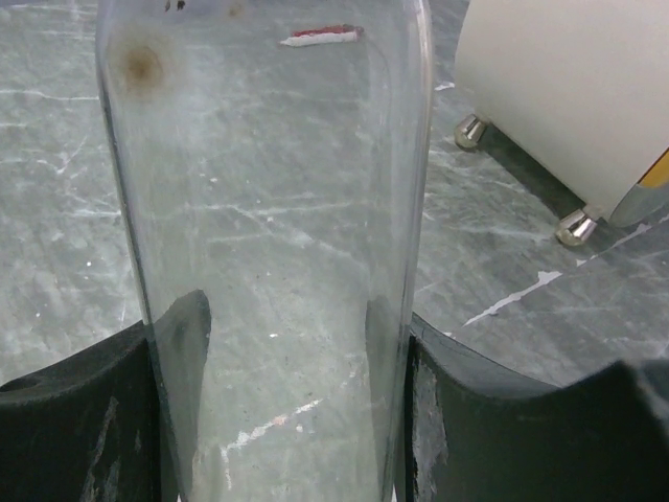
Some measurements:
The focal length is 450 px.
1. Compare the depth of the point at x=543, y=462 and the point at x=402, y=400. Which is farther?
Of the point at x=543, y=462 and the point at x=402, y=400, the camera is farther from the point at x=402, y=400.
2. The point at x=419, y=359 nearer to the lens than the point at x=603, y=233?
Yes
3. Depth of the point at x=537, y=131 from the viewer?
Looking through the camera, the point at x=537, y=131 is about 33 centimeters away.
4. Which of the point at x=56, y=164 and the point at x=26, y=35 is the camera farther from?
Comparing the point at x=56, y=164 with the point at x=26, y=35, the object at greater depth is the point at x=26, y=35.
